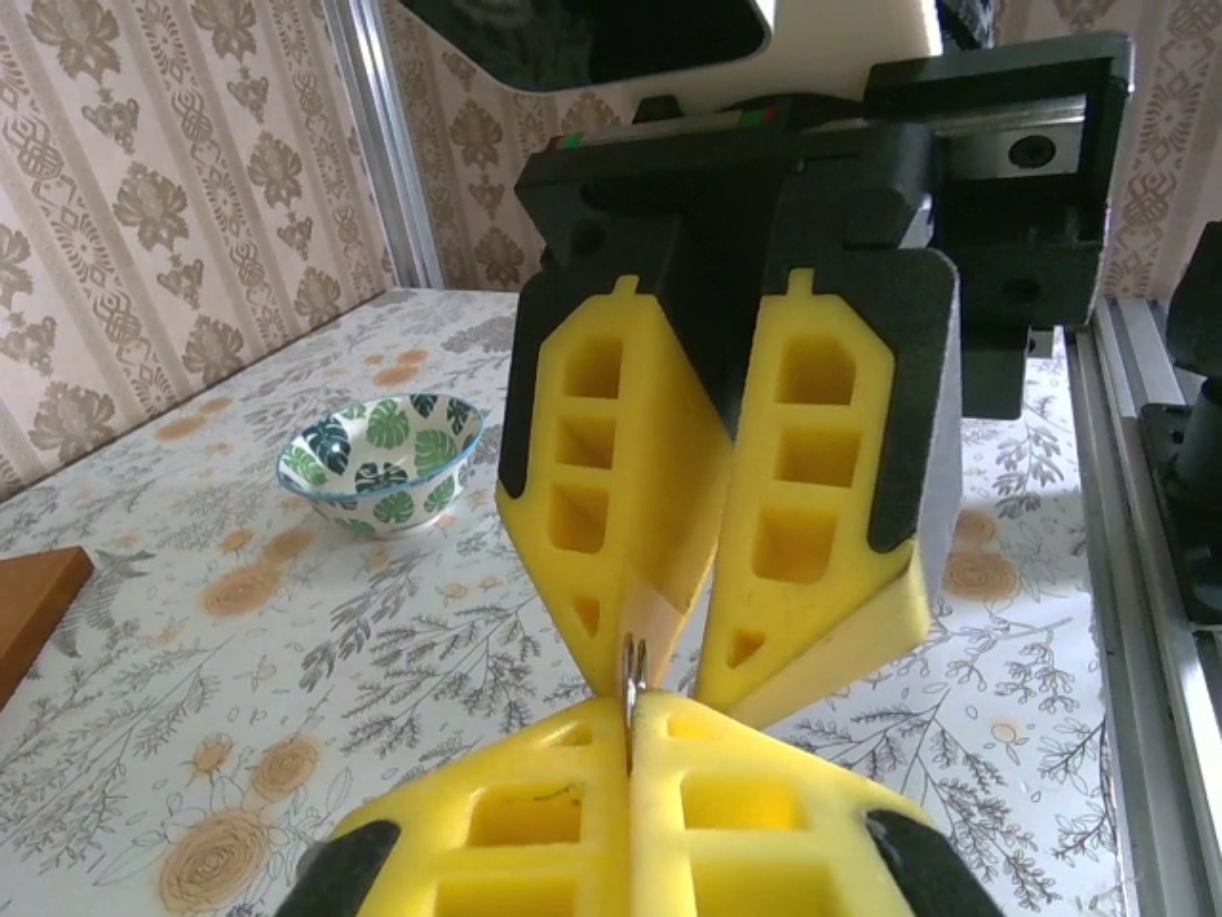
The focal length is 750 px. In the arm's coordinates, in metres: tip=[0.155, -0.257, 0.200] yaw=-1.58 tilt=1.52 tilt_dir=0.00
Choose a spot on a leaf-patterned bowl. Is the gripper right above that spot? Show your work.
Leaf-patterned bowl: pixel (384, 461)
Spot straight below the gripper: below the image
Offset right in the image ≈ -0.181 m
Offset up in the image ≈ 0.366 m
Image right, in the arm's axes = (cos(yaw), sin(yaw)) = (cos(-1.58), sin(-1.58)) = (-0.009, -1.000)
Image up, in the arm's axes = (-sin(yaw), cos(yaw)) = (1.000, -0.009)
Move = offset right × image right + offset up × image up = -0.181 × (-0.009, -1.000) + 0.366 × (1.000, -0.009) = (0.368, 0.178) m
New position = tip + move = (0.155, -0.257) + (0.368, 0.178) = (0.523, -0.079) m
Length of the move = √(0.368² + 0.178²) = 0.409 m
Lined up (within 0.02 m)? 0.409 ≥ 0.02, so no
